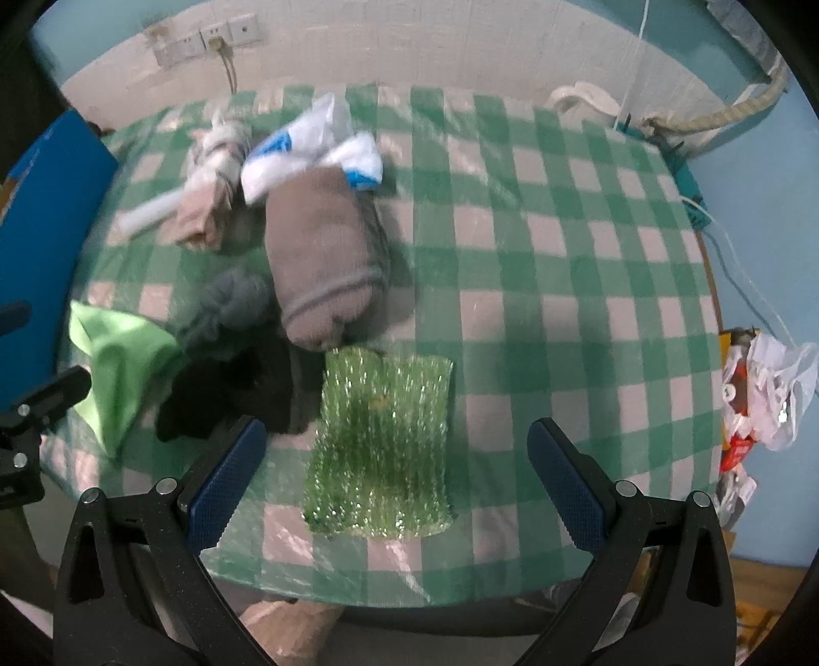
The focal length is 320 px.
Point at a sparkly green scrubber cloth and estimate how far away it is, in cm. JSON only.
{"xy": [379, 454], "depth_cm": 16.6}
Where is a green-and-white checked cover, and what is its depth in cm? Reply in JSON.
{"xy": [547, 259], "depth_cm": 21.5}
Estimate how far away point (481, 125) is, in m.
0.229
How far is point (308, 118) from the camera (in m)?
0.174
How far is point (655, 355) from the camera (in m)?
0.194
